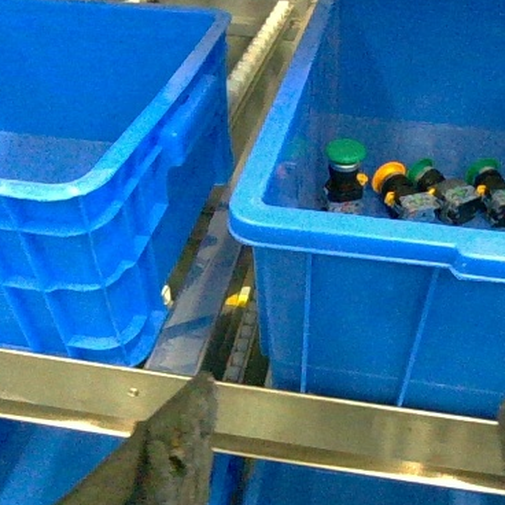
Q1. What's the distance to the metal rail near column 351, row 430 from the camera position?
A1. Roughly 36.1cm

Q2. Please tell me if, in the camera image, the end effector must shift up or down to be aimed at the metal rail near column 351, row 430.
A2. Down

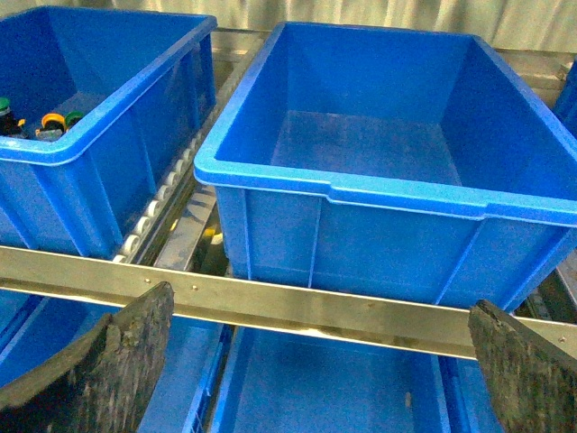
Q3. What's the distance to the metal rail near column 270, row 303 from the camera position?
A3. Roughly 38.4cm

Q4. Please tell me if, in the camera image, the end effector must shift up or down to be aimed at the metal rail near column 270, row 303.
A4. Down

